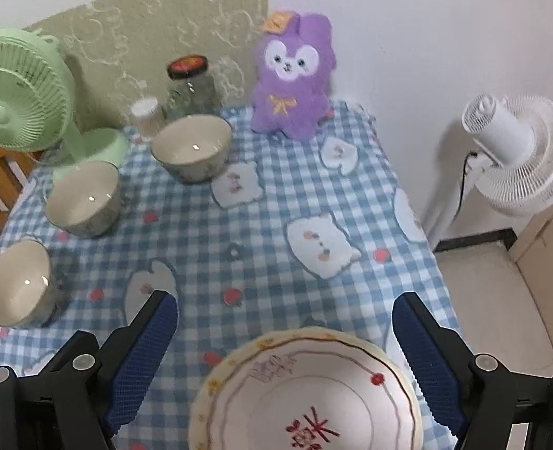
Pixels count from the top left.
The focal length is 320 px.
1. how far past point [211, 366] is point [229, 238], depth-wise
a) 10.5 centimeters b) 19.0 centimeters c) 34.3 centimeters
a
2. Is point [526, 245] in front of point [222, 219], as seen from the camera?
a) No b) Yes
a
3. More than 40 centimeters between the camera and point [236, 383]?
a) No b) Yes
a
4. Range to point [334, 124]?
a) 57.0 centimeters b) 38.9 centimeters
a
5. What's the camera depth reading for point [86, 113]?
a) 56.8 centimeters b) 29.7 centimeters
a
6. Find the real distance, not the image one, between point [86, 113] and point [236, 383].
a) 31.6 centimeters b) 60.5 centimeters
b
